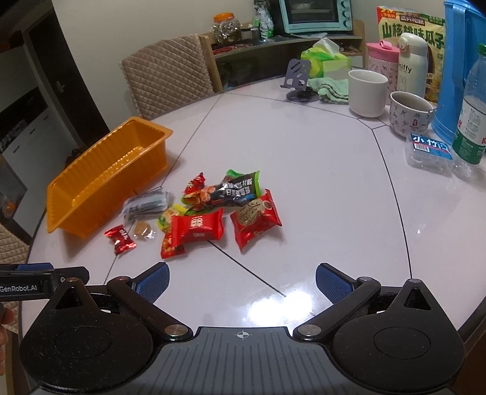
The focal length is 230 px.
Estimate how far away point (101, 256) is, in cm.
29.9
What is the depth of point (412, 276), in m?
0.19
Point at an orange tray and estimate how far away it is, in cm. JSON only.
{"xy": [88, 195], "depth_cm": 29.3}
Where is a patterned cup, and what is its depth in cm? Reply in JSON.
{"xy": [410, 113], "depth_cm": 27.6}
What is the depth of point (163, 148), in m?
0.37
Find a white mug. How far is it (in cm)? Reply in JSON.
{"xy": [368, 87], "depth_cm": 33.0}
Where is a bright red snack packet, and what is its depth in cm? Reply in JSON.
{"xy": [258, 215], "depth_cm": 24.7}
